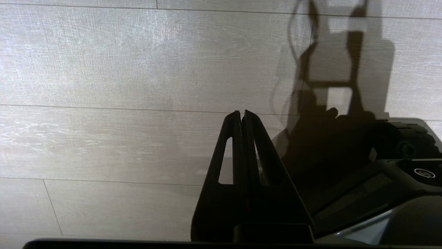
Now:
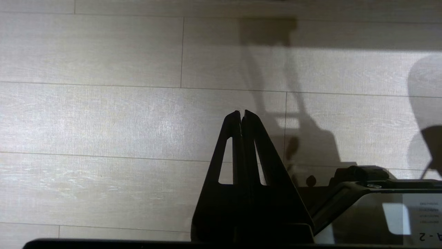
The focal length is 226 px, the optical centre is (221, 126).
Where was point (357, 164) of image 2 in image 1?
[390, 115]
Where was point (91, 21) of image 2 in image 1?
out of view
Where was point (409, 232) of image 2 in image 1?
out of view
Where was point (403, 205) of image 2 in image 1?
out of view
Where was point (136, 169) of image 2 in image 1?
[115, 121]
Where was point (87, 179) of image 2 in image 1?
[58, 133]
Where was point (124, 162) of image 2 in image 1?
[98, 113]
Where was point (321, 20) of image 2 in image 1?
out of view
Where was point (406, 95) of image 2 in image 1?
out of view
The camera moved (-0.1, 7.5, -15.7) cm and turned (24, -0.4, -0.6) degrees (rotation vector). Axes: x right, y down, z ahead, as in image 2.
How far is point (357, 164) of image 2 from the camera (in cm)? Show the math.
Match in image 1: (390, 115)
Lens distortion: small
Corrected for the turn = (390, 115) rotated by (-24, 0.4, 0.6) degrees = (405, 216)
Parallax in y = 216 - 164 = 52 px
Pixels from centre = 216 - 126 = 90 px
Depth = (focal length · move down - pixels from centre · move ahead) / parallax = (226 · 7.5 - 90 · (-15.7)) / 52 = (1695 - (-1413)) / 52 = 3108 / 52 = 59.8 cm
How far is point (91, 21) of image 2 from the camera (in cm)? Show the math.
Match in image 1: out of view, so can't triangulate
Depth ≈ 62.8 cm
